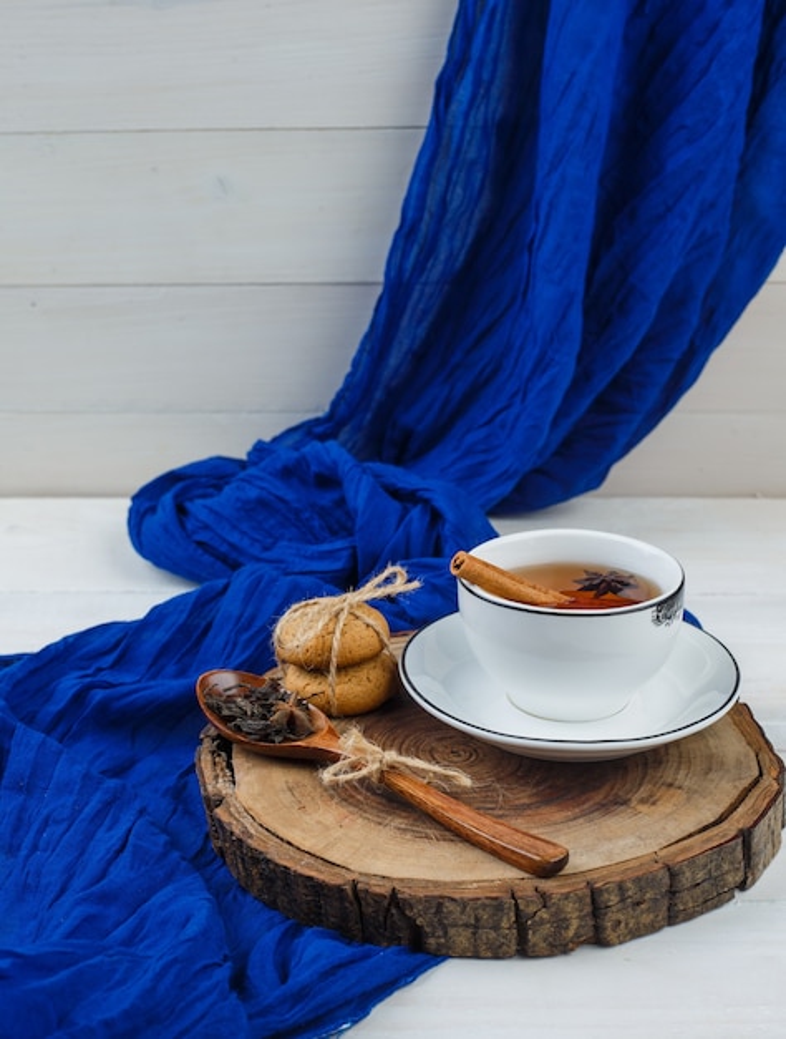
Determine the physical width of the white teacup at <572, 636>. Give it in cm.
~9.5 cm

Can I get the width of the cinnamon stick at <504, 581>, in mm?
~12 mm

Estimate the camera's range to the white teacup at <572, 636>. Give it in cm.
~84.4 cm

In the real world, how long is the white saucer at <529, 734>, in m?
~0.148 m

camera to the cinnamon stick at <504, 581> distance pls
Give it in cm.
~87.0 cm

